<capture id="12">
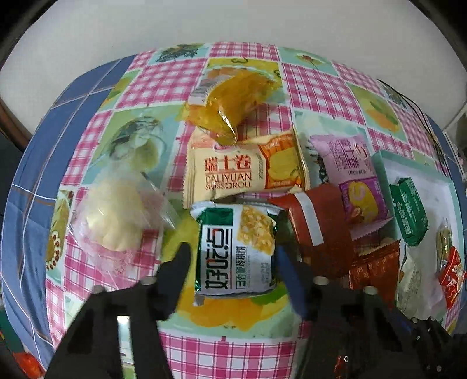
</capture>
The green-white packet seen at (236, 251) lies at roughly 11.3 centimetres from the camera.
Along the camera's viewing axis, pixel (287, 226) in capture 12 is 13.2 centimetres out.
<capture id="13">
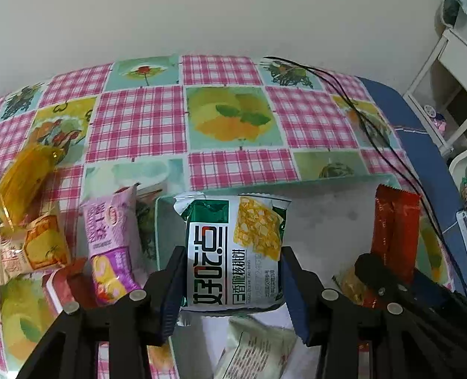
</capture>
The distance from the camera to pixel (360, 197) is 25.5 centimetres.
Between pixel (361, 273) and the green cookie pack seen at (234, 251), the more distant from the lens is pixel (361, 273).
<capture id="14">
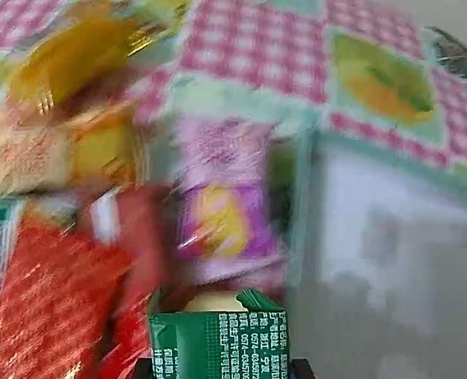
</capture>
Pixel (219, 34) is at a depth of 32.9 centimetres.
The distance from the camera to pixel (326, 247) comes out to 24.5 centimetres.
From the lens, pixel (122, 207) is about 19.5 centimetres away.
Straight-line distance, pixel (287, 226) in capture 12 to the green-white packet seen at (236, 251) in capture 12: 4.5 centimetres.
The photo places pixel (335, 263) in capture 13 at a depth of 21.1 centimetres.
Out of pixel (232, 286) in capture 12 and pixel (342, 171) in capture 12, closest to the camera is pixel (232, 286) in capture 12.
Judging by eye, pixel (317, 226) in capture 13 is 22.9 centimetres from the camera.
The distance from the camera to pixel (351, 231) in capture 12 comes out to 12.6 centimetres.
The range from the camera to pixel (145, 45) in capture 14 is 28.2 centimetres.
